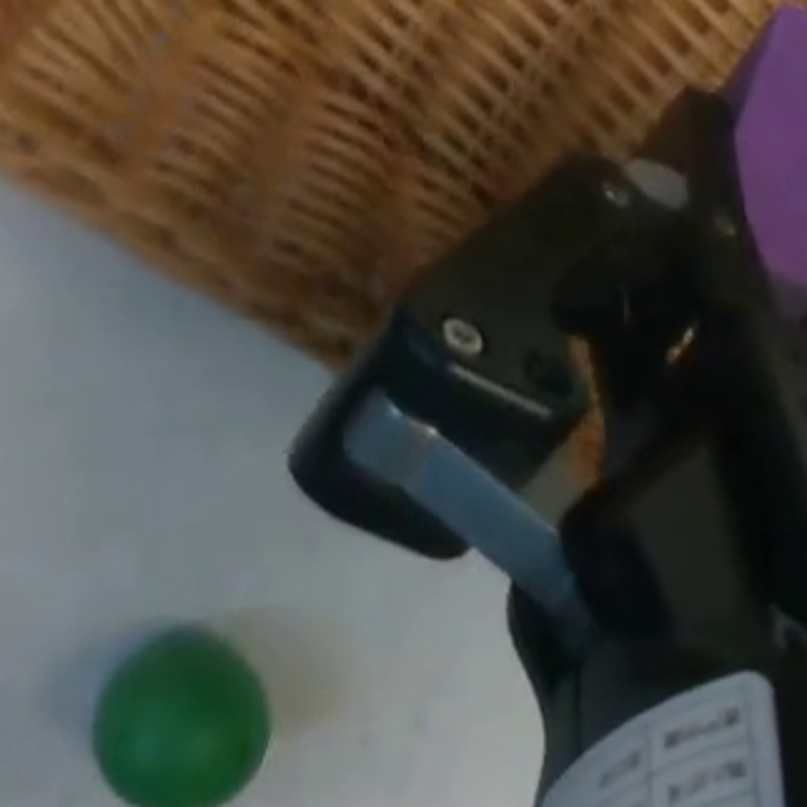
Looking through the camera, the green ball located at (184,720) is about 379 mm away.
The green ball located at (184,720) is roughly 45 mm across.
